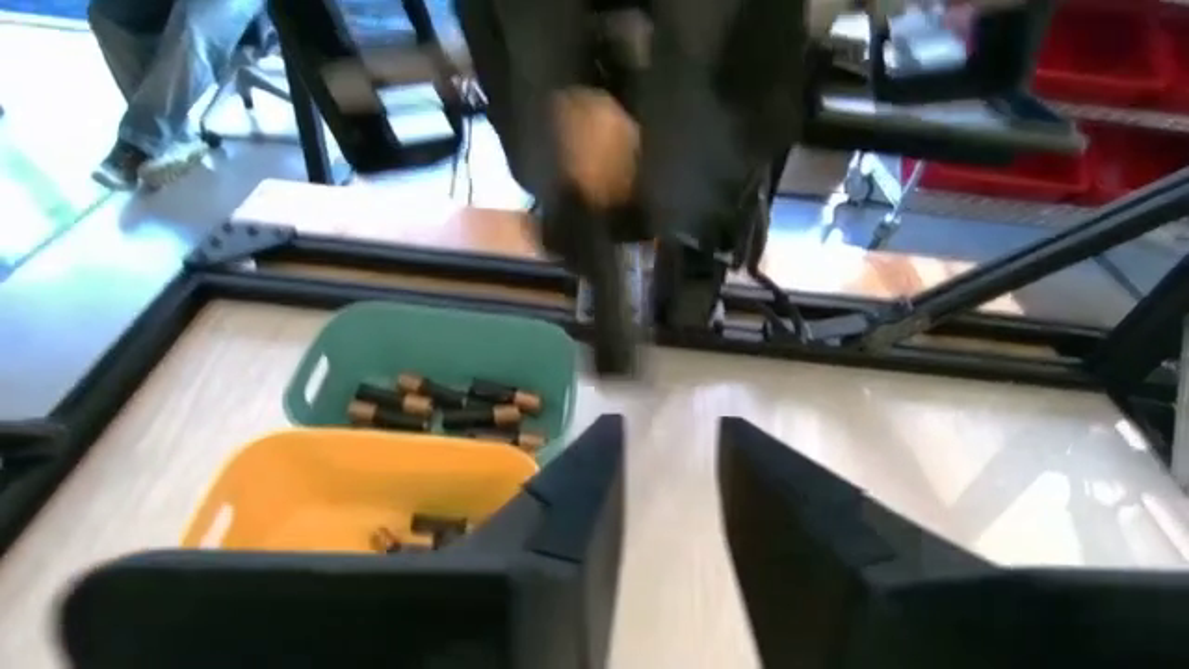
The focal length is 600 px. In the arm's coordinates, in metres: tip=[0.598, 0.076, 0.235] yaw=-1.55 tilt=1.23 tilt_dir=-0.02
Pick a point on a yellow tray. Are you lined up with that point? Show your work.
Yellow tray: pixel (320, 485)
Spot straight below the gripper: below the picture
Gap right in the picture ≈ -0.143 m
Gap up in the picture ≈ 0.128 m
Picture right, in the arm's axes = (cos(yaw), sin(yaw)) = (cos(-1.55), sin(-1.55)) = (0.021, -1.000)
Picture up, in the arm's axes = (-sin(yaw), cos(yaw)) = (1.000, 0.021)
Move = gap right × picture right + gap up × picture up = -0.143 × (0.021, -1.000) + 0.128 × (1.000, 0.021) = (0.125, 0.146) m
New position = tip + move = (0.598, 0.076) + (0.125, 0.146) = (0.723, 0.222) m
Length of the move = √(0.125² + 0.146²) = 0.192 m
Lined up (within 0.02 m)? 0.192 ≥ 0.02, so no
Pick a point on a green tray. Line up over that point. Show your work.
Green tray: pixel (381, 341)
Spot straight below the gripper: below the picture
Gap right in the picture ≈ -0.136 m
Gap up in the picture ≈ 0.229 m
Picture right, in the arm's axes = (cos(yaw), sin(yaw)) = (cos(-1.55), sin(-1.55)) = (0.021, -1.000)
Picture up, in the arm's axes = (-sin(yaw), cos(yaw)) = (1.000, 0.021)
Move = gap right × picture right + gap up × picture up = -0.136 × (0.021, -1.000) + 0.229 × (1.000, 0.021) = (0.226, 0.141) m
New position = tip + move = (0.598, 0.076) + (0.226, 0.141) = (0.824, 0.217) m
Length of the move = √(0.226² + 0.141²) = 0.266 m
Lined up before the move (within 0.02 m)? 0.266 ≥ 0.02, so no
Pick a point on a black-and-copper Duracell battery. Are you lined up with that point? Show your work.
Black-and-copper Duracell battery: pixel (489, 391)
Spot straight below the gripper: below the picture
Gap right in the picture ≈ -0.065 m
Gap up in the picture ≈ 0.213 m
Picture right, in the arm's axes = (cos(yaw), sin(yaw)) = (cos(-1.55), sin(-1.55)) = (0.021, -1.000)
Picture up, in the arm's axes = (-sin(yaw), cos(yaw)) = (1.000, 0.021)
Move = gap right × picture right + gap up × picture up = -0.065 × (0.021, -1.000) + 0.213 × (1.000, 0.021) = (0.212, 0.069) m
New position = tip + move = (0.598, 0.076) + (0.212, 0.069) = (0.810, 0.145) m
Length of the move = √(0.212² + 0.069²) = 0.223 m
Lined up (within 0.02 m)? 0.223 ≥ 0.02, so no
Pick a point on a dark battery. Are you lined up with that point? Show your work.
Dark battery: pixel (405, 402)
Spot straight below the gripper: below the picture
Gap right in the picture ≈ -0.115 m
Gap up in the picture ≈ 0.198 m
Picture right, in the arm's axes = (cos(yaw), sin(yaw)) = (cos(-1.55), sin(-1.55)) = (0.021, -1.000)
Picture up, in the arm's axes = (-sin(yaw), cos(yaw)) = (1.000, 0.021)
Move = gap right × picture right + gap up × picture up = -0.115 × (0.021, -1.000) + 0.198 × (1.000, 0.021) = (0.196, 0.119) m
New position = tip + move = (0.598, 0.076) + (0.196, 0.119) = (0.794, 0.195) m
Length of the move = √(0.196² + 0.119²) = 0.229 m
Lined up (within 0.02 m)? 0.229 ≥ 0.02, so no
